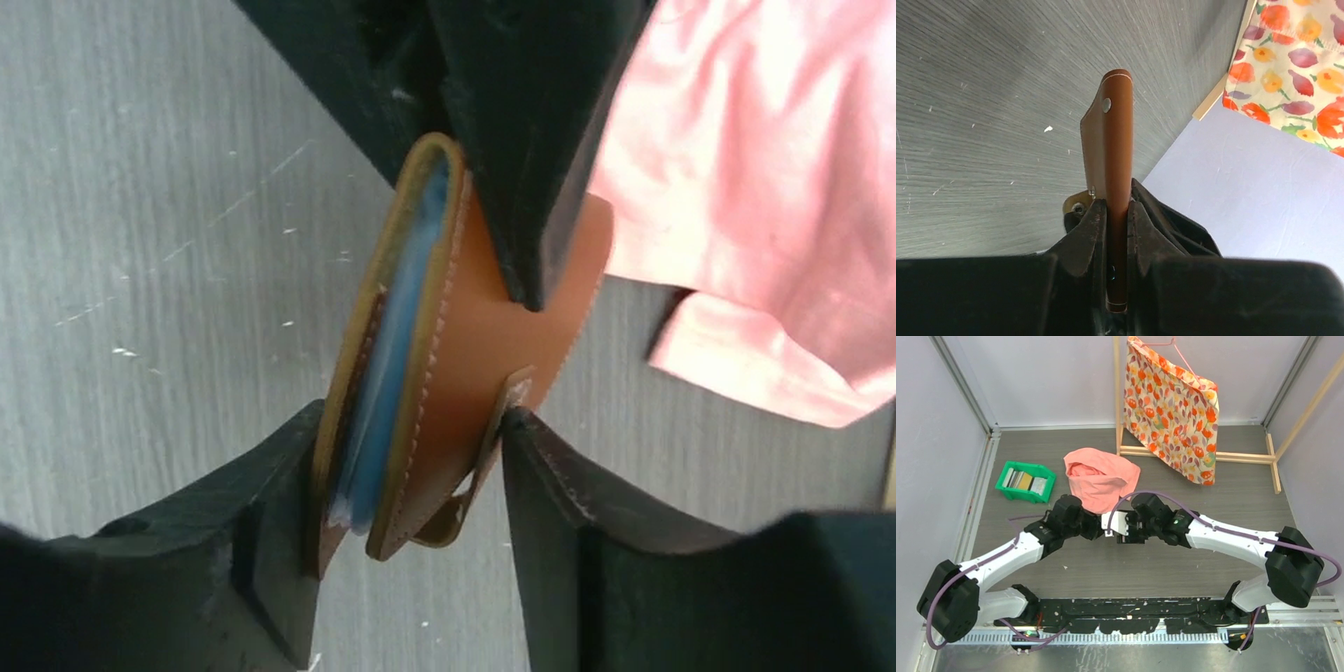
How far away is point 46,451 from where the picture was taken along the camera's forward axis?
0.654 ft

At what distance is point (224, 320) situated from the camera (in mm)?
218

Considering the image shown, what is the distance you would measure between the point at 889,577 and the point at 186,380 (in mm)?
217

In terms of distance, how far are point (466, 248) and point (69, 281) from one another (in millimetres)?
164

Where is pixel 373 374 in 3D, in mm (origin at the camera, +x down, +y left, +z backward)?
(6, 12, -98)

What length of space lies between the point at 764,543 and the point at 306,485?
0.233ft

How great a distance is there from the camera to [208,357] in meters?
0.22

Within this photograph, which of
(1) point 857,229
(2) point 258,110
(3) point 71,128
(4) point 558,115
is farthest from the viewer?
(1) point 857,229

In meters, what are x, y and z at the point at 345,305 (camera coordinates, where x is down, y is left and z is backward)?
(-0.012, 0.040, -0.236)

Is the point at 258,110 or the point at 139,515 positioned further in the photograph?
the point at 258,110

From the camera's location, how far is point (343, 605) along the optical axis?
252 millimetres

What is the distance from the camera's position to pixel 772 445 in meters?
0.35

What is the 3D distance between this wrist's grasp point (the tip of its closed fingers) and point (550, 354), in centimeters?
3.6

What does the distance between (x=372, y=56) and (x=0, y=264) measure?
0.17 m

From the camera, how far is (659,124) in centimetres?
26.2

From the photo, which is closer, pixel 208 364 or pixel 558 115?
pixel 558 115

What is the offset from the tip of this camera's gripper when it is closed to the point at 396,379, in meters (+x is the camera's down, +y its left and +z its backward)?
(-0.013, 0.001, 0.051)

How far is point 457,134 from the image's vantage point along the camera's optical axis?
0.269 ft

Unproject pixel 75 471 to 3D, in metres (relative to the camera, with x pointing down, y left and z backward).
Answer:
(0.047, 0.129, -0.204)

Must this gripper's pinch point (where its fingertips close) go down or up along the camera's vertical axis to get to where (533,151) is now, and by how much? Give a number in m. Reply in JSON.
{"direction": "up", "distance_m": 0.043}

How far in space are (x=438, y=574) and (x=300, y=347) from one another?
4.75 inches

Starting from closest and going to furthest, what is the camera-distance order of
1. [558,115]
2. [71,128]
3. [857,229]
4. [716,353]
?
[558,115]
[71,128]
[857,229]
[716,353]

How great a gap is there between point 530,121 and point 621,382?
240 millimetres

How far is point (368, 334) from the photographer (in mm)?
96

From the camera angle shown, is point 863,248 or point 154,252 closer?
point 154,252

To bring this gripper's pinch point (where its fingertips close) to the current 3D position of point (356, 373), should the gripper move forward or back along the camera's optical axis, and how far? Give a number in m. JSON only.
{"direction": "back", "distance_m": 0.050}

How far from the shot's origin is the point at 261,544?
0.07 m
